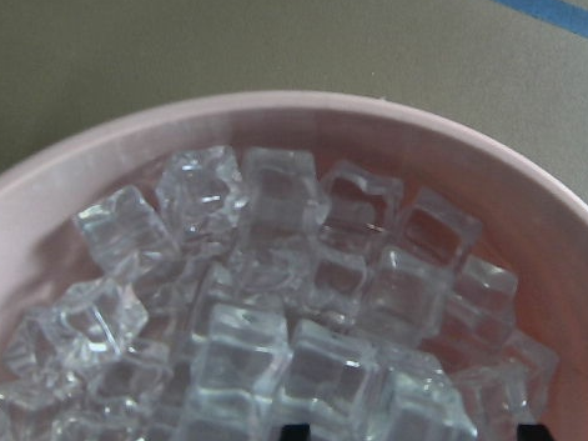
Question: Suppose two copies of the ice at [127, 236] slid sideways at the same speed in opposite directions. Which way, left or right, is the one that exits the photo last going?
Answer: Right

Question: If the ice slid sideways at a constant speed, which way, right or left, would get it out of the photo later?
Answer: Right

